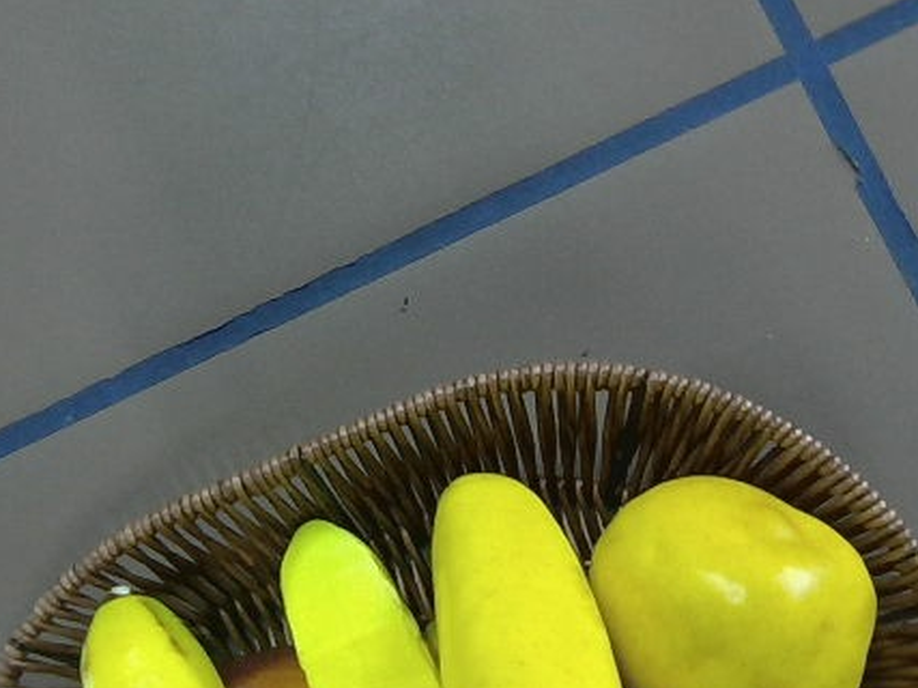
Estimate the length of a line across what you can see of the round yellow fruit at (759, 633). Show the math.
Physical size ≈ 7.3 cm
Edge pixels: (597, 548), (857, 685)
Size in the image = √((857 - 597)² + (685 - 548)²) = 294 px
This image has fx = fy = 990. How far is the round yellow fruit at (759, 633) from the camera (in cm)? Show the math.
Depth = focal length × physical size / size in the image = 990 × 7.3 / 294 = 24.6 cm
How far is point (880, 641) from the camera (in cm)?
29.4
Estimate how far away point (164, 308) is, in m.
0.361
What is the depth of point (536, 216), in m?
0.345
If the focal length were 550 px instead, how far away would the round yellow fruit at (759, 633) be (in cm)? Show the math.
Depth = focal length × physical size / size in the image = 550 × 7.3 / 294 = 13.7 cm
